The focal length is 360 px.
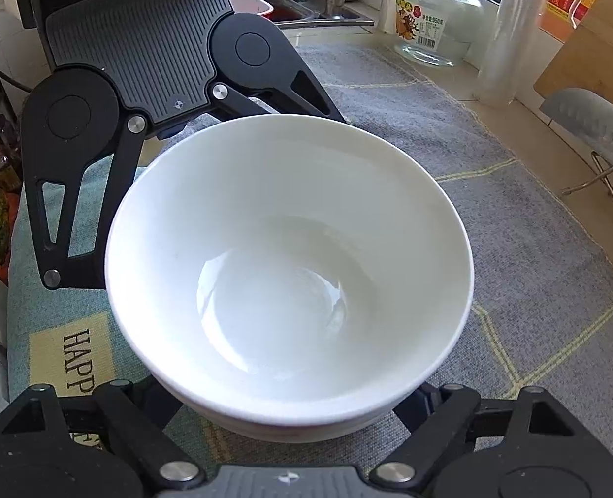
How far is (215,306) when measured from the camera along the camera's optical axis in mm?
126

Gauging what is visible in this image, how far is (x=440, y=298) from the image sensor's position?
102 mm

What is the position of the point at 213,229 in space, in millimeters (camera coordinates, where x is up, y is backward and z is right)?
(7, -128, -33)

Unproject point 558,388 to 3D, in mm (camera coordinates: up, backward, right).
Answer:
(-77, -167, 150)

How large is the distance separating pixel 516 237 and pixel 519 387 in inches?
4.38

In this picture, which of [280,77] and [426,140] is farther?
[426,140]

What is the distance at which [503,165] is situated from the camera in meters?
0.280

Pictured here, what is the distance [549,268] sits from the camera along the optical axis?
22.1cm

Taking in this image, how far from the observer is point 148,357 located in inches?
2.92

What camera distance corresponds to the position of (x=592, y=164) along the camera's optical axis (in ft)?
1.047

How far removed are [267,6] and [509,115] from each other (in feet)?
1.342

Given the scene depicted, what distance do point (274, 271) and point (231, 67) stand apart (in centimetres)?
9.2

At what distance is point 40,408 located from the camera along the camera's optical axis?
67 mm

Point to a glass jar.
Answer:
[436,22]

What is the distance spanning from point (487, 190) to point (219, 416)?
0.265 m

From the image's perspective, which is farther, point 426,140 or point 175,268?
point 426,140

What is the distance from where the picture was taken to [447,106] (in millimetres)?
331

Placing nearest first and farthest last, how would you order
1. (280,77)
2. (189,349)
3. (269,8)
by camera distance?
(189,349) < (280,77) < (269,8)
